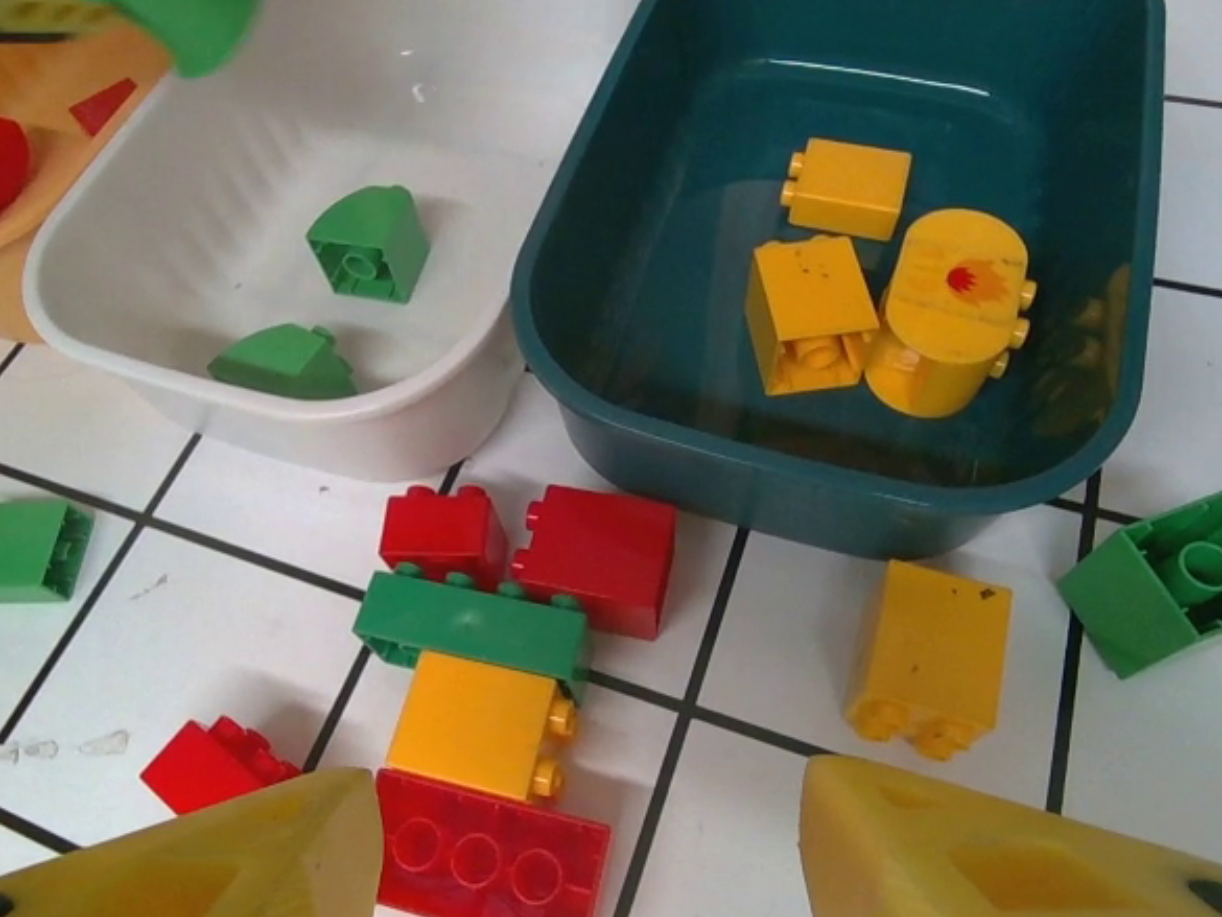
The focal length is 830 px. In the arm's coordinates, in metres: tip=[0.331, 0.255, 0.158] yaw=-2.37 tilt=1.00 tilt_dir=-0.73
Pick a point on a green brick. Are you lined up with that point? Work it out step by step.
Green brick: pixel (1154, 579)
Where the gripper would land if it went straight down: (639, 911)
Offset right in the picture ~ 0.131 m
Offset up in the picture ~ 0.068 m
Picture right, in the arm's axes = (cos(yaw), sin(yaw)) = (cos(-2.37), sin(-2.37)) = (-0.717, -0.697)
Picture up, in the arm's axes = (-sin(yaw), cos(yaw)) = (0.697, -0.717)
Move = offset right * picture right + offset up * picture up = 0.131 * (-0.717, -0.697) + 0.068 * (0.697, -0.717) = (-0.047, -0.140) m
Target = tip + move = (0.331, 0.255) + (-0.047, -0.140) = (0.284, 0.115) m
Length of the move = sqrt((-0.047)**2 + (-0.140)**2) = 0.148 m
Lined up (within 0.02 m)? 0.148 >= 0.02, so no
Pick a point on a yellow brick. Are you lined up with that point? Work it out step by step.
Yellow brick: pixel (928, 652)
Where the gripper would land if it went straight down: (639, 911)
Offset right in the picture ~ 0.078 m
Offset up in the picture ~ 0.056 m
Picture right, in the arm's axes = (cos(yaw), sin(yaw)) = (cos(-2.37), sin(-2.37)) = (-0.717, -0.697)
Picture up, in the arm's axes = (-sin(yaw), cos(yaw)) = (0.697, -0.717)
Move = offset right * picture right + offset up * picture up = 0.078 * (-0.717, -0.697) + 0.056 * (0.697, -0.717) = (-0.017, -0.095) m
Target = tip + move = (0.331, 0.255) + (-0.017, -0.095) = (0.314, 0.160) m
Length of the move = sqrt((-0.017)**2 + (-0.095)**2) = 0.097 m
Lined up (within 0.02 m)? 0.097 >= 0.02, so no
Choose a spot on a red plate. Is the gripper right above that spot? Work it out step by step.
Red plate: pixel (485, 861)
Where the gripper would land if it went straight down: (639, 911)
Offset right in the picture ~ -0.038 m
Offset up in the picture ~ 0.010 m
Picture right, in the arm's axes = (cos(yaw), sin(yaw)) = (cos(-2.37), sin(-2.37)) = (-0.717, -0.697)
Picture up, in the arm's axes = (-sin(yaw), cos(yaw)) = (0.697, -0.717)
Move = offset right * picture right + offset up * picture up = -0.038 * (-0.717, -0.697) + 0.010 * (0.697, -0.717) = (0.034, 0.019) m
Target = tip + move = (0.331, 0.255) + (0.034, 0.019) = (0.365, 0.274) m
Length of the move = sqrt(0.034**2 + 0.019**2) = 0.039 m
Lined up (within 0.02 m)? 0.039 >= 0.02, so no
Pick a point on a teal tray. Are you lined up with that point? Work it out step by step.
Teal tray: pixel (590, 266)
Where the gripper would land if it went straight down: (639, 911)
Offset right in the picture ~ -0.005 m
Offset up in the picture ~ 0.190 m
Picture right, in the arm's axes = (cos(yaw), sin(yaw)) = (cos(-2.37), sin(-2.37)) = (-0.717, -0.697)
Picture up, in the arm's axes = (-sin(yaw), cos(yaw)) = (0.697, -0.717)
Move = offset right * picture right + offset up * picture up = -0.005 * (-0.717, -0.697) + 0.190 * (0.697, -0.717) = (0.136, -0.133) m
Target = tip + move = (0.331, 0.255) + (0.136, -0.133) = (0.467, 0.122) m
Length of the move = sqrt(0.136**2 + (-0.133)**2) = 0.190 m
Lined up (within 0.02 m)? 0.190 >= 0.02, so no
